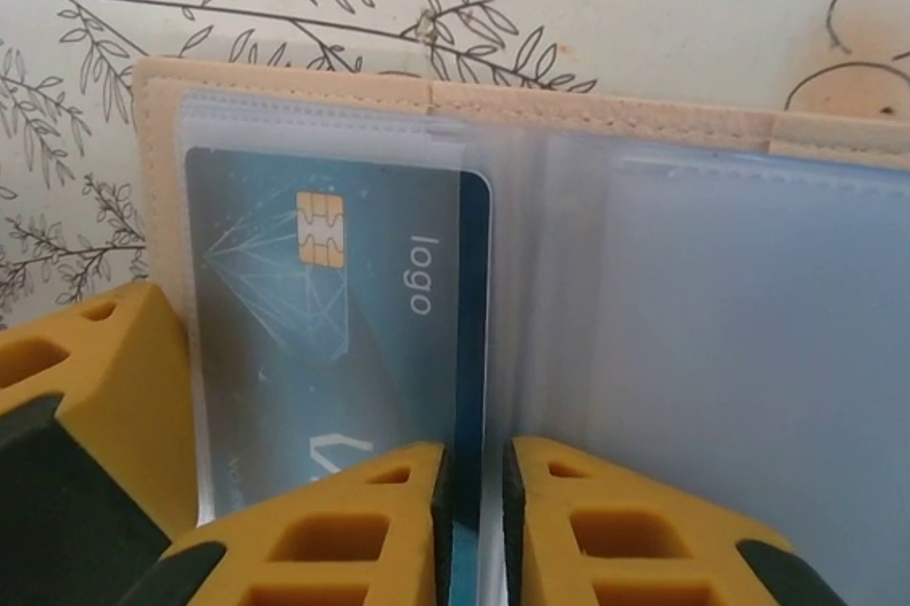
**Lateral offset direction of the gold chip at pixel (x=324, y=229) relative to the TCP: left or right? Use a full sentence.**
With the gripper as reference, the gold chip at pixel (x=324, y=229) sits to the left.

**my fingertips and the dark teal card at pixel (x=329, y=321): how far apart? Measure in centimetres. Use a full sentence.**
Measured at the fingertips, my distance to the dark teal card at pixel (x=329, y=321) is 3.2 centimetres.

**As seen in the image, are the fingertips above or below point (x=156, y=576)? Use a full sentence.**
In the image, the fingertips are above point (x=156, y=576).

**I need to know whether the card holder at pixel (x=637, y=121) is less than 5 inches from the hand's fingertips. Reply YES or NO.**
YES

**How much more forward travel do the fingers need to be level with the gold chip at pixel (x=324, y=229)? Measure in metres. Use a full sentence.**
Looking down the gripper's axis, the fingertips are behind the gold chip at pixel (x=324, y=229) by 0.017 metres.

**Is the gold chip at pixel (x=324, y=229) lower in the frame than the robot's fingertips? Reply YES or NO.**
NO.

